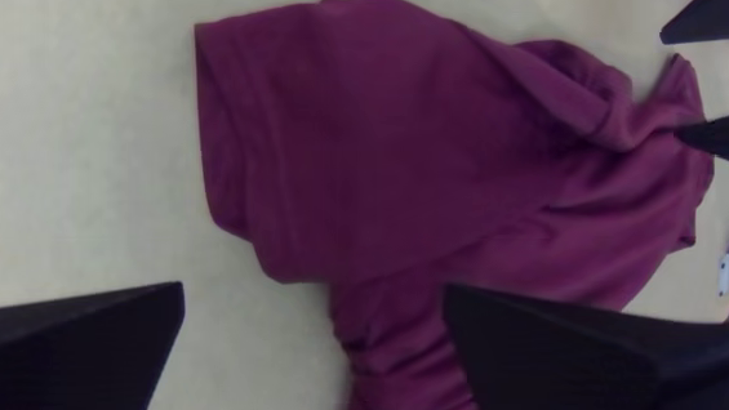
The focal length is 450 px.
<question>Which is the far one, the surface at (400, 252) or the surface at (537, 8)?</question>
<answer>The surface at (537, 8) is deeper.</answer>
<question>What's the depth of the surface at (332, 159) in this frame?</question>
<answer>Roughly 8.0 inches from the viewpoint.</answer>
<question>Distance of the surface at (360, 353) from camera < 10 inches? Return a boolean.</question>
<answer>True</answer>
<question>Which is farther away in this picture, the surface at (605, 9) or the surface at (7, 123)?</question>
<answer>The surface at (605, 9) lies farther out.</answer>
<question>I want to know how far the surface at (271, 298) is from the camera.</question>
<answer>9.0 inches or so.</answer>
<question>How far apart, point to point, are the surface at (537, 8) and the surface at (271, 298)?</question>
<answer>My estimate is 10.1 inches.</answer>
